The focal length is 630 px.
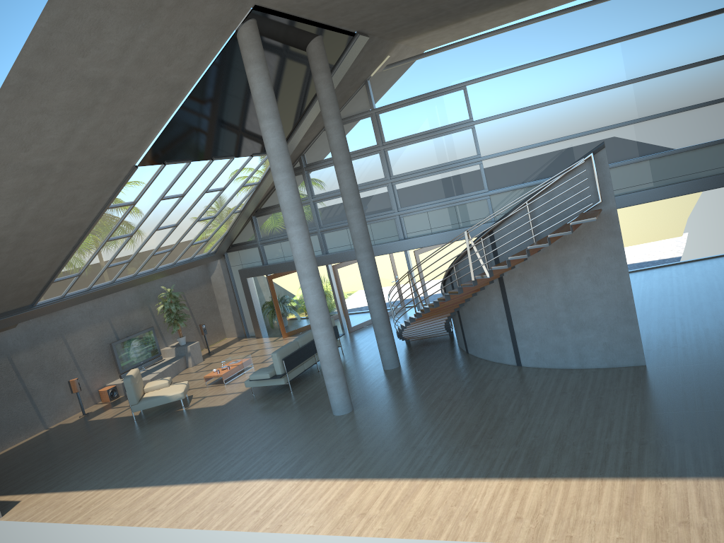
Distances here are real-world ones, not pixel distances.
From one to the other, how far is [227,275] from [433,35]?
9984 millimetres

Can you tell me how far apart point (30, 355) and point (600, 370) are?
506 inches

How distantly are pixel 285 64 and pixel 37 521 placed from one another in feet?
30.0

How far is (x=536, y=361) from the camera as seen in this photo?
11.2 meters

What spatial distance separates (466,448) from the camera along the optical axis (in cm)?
867

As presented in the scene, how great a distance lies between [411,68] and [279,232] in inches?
246

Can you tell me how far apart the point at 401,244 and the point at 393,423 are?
280 inches

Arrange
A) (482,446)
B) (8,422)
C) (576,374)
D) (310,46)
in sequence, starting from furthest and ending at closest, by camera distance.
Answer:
(8,422), (310,46), (576,374), (482,446)

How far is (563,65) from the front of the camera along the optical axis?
14606 mm

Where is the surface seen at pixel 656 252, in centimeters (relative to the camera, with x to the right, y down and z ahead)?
(857, -54, 1824)

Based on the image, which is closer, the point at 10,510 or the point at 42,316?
the point at 10,510

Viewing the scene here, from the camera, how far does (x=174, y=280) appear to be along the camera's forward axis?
64.7 ft

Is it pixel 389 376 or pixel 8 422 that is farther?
pixel 8 422

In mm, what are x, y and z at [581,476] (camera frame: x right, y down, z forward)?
(2539, 2367, 7251)

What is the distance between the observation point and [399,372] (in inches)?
506

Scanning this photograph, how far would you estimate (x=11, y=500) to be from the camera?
35.7 ft

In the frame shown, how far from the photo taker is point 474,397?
10.5 meters

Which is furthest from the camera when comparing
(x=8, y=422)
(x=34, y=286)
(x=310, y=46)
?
(x=8, y=422)

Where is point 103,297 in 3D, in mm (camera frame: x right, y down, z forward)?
(-7104, 709, 17236)

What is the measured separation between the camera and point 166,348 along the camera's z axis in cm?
1879

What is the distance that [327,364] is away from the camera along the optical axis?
11.1 m

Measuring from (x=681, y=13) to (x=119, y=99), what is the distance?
1193 centimetres

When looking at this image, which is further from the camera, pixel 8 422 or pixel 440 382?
pixel 8 422
